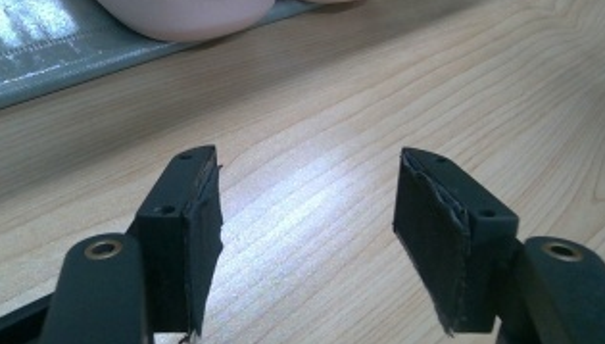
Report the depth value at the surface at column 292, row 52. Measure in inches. 9.9in
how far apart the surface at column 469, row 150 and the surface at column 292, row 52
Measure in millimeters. 118mm
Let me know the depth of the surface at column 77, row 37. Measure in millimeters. 204mm
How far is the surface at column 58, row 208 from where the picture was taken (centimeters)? 15.8cm
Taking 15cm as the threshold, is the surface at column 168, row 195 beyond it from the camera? no
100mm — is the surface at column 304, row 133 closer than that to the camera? no
